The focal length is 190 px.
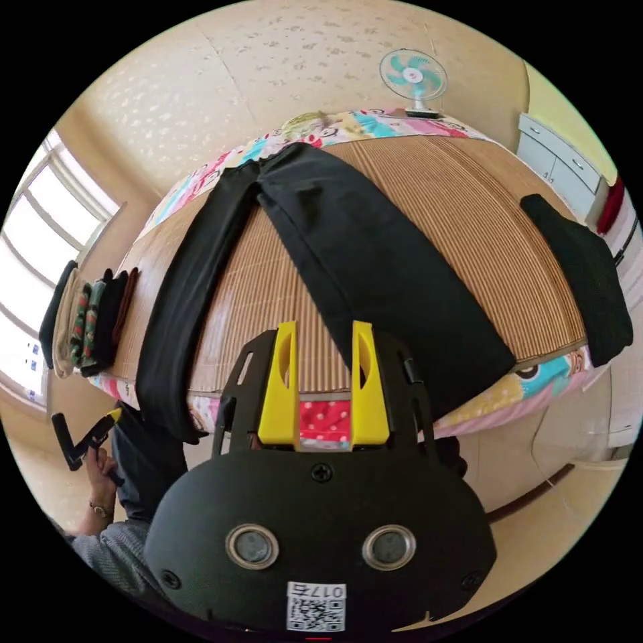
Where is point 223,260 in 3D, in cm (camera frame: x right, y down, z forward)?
(-23.0, -16.1, 38.8)

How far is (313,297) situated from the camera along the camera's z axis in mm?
281

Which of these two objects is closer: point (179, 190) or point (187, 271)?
point (187, 271)

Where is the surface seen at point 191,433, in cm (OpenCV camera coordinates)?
(-26.7, 21.3, 29.4)

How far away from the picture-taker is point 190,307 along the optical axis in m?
0.359

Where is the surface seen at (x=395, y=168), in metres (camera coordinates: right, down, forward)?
(0.199, -0.431, 0.374)

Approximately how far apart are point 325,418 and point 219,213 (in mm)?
651

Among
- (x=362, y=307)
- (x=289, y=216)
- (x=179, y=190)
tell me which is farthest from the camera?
(x=179, y=190)

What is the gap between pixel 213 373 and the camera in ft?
0.929

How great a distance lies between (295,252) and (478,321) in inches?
12.48

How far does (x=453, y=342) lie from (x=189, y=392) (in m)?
0.437

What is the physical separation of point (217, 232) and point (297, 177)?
27.8cm

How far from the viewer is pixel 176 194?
3.120ft

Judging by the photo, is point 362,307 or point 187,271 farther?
point 187,271

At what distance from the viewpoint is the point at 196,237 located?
1.561 ft

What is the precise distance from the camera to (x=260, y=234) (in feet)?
1.270

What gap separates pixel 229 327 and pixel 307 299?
0.148 metres

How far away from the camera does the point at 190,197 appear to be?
2.453 ft

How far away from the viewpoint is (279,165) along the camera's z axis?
1.720 feet

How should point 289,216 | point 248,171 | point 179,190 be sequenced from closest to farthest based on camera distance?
1. point 289,216
2. point 248,171
3. point 179,190

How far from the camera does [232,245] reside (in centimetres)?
40.6

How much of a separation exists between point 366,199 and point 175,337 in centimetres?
50.9

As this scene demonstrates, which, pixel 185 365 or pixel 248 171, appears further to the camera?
pixel 248 171
